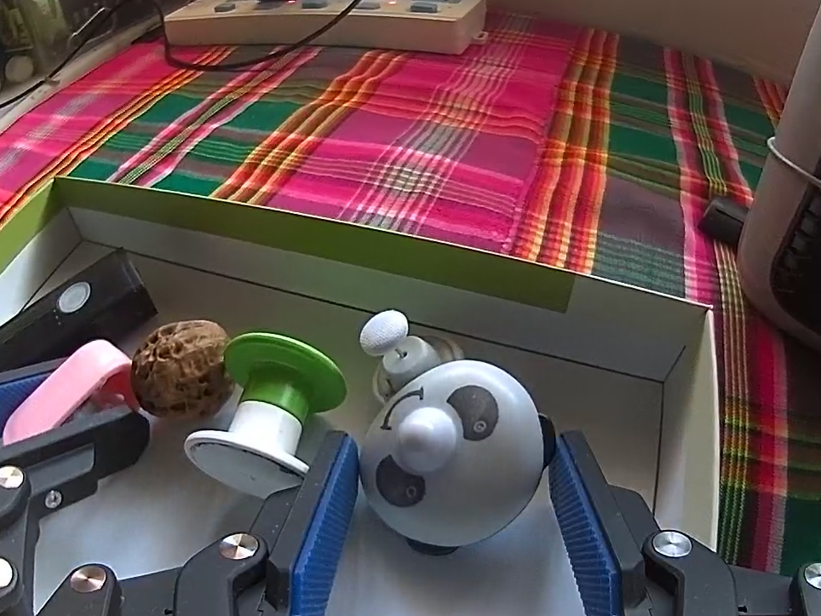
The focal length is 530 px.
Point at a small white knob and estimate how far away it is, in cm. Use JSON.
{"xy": [426, 435], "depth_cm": 10.7}
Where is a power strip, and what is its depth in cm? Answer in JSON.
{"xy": [431, 20], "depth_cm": 29.1}
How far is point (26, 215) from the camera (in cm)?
15.2
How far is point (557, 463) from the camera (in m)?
0.11
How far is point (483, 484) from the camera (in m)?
0.11
